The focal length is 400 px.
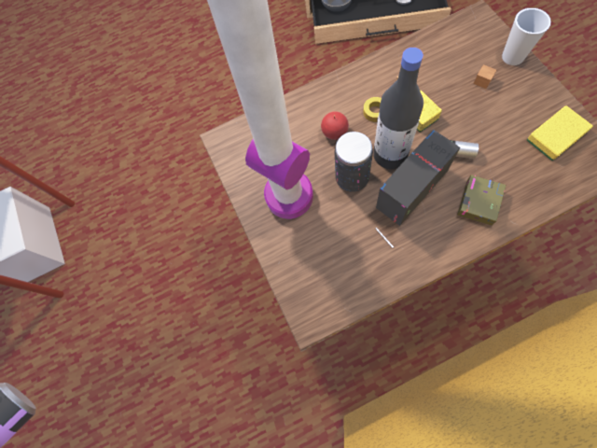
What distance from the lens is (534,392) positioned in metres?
0.51

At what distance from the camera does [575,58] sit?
1.65 meters

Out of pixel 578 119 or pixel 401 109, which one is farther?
pixel 578 119

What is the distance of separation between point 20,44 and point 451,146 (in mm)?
2235

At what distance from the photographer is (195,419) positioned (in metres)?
1.34

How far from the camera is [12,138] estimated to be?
1.82m

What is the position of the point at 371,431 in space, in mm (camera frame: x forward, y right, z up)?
(807, 148, -419)

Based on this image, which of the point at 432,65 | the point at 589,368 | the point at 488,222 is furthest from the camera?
the point at 432,65

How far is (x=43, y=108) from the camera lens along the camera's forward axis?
186.0cm

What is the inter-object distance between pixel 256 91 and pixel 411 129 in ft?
1.15

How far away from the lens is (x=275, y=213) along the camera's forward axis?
85.0 centimetres

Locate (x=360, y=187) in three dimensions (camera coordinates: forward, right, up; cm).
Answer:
(84.7, 13.1, 7.8)

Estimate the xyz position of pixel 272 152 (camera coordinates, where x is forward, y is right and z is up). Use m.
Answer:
(0.641, -0.041, 0.114)

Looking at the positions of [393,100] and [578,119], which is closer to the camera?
[393,100]

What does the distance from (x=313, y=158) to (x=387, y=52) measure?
0.34m

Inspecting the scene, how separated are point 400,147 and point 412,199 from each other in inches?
4.60

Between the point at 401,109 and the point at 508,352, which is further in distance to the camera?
the point at 508,352

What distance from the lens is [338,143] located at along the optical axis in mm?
763

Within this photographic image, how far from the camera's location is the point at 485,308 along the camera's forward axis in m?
1.36

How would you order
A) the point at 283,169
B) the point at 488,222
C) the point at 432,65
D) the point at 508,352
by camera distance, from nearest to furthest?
the point at 283,169
the point at 488,222
the point at 508,352
the point at 432,65

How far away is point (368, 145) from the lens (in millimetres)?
755

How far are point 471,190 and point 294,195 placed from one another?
36.0cm

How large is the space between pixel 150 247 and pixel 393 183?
44.29 inches
